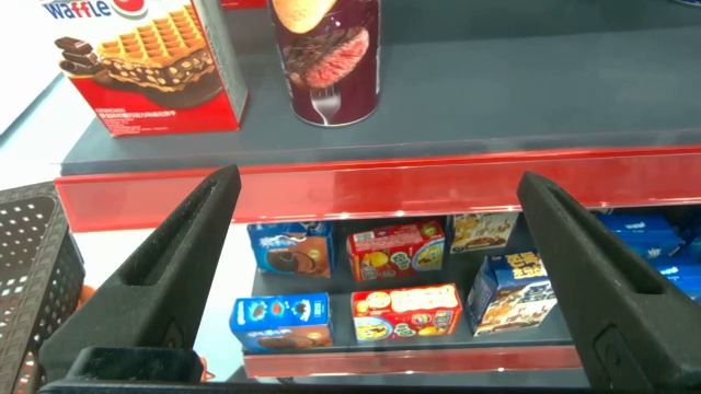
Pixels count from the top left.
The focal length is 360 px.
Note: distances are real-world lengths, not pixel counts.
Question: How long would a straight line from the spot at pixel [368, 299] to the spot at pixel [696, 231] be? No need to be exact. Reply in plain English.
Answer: I get 459 millimeters.

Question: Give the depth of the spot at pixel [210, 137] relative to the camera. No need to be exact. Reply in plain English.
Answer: Looks like 241 millimeters.

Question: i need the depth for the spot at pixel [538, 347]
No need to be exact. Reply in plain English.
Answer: The spot at pixel [538, 347] sits about 494 millimeters away.

